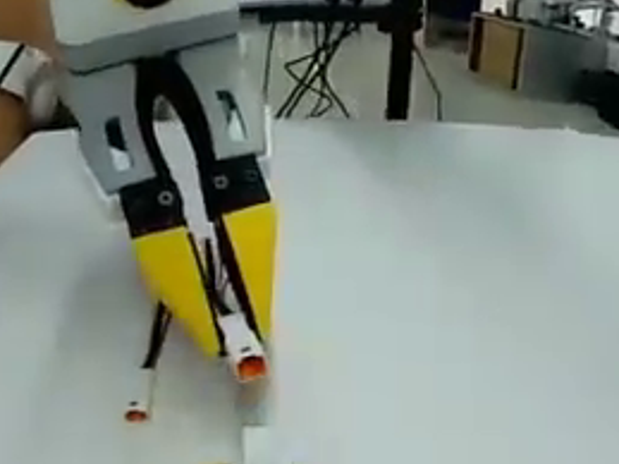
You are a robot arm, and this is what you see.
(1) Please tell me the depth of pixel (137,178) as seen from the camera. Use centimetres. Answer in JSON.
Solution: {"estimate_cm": 18.7}
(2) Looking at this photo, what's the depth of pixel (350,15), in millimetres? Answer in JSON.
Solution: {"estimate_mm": 536}
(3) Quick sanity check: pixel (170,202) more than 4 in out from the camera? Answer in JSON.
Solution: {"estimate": true}
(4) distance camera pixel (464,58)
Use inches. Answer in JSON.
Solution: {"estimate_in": 196.1}
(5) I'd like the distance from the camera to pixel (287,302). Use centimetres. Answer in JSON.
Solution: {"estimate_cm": 27.3}
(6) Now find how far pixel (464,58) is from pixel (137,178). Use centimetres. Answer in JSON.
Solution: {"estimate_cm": 541.7}
